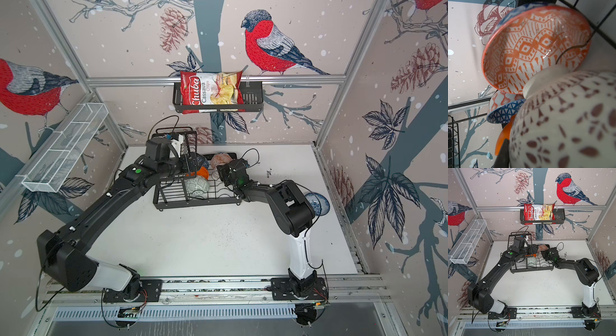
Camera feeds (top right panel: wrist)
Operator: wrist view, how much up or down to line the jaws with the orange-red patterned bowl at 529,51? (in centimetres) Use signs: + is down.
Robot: -5.3
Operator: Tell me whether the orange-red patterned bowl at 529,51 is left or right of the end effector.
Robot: right
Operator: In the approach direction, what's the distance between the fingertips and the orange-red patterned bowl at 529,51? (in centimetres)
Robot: 10.5
